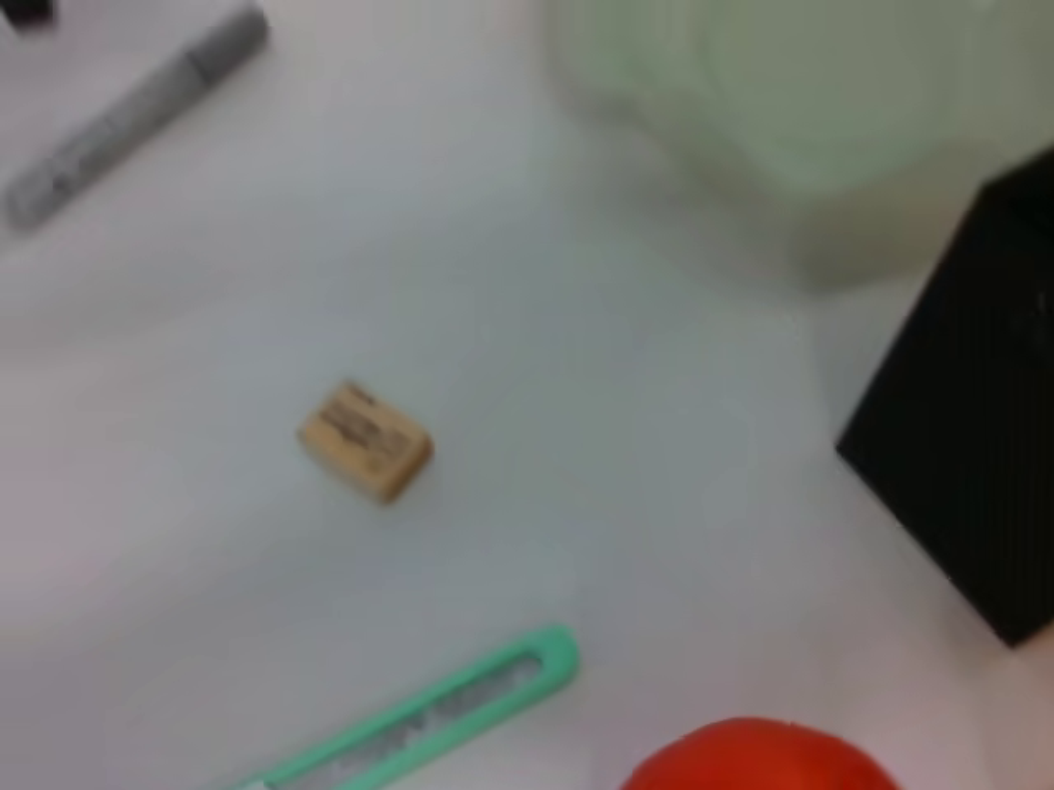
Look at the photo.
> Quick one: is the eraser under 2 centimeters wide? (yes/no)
no
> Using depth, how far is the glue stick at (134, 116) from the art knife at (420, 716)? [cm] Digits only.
22.5
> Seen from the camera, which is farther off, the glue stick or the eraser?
glue stick
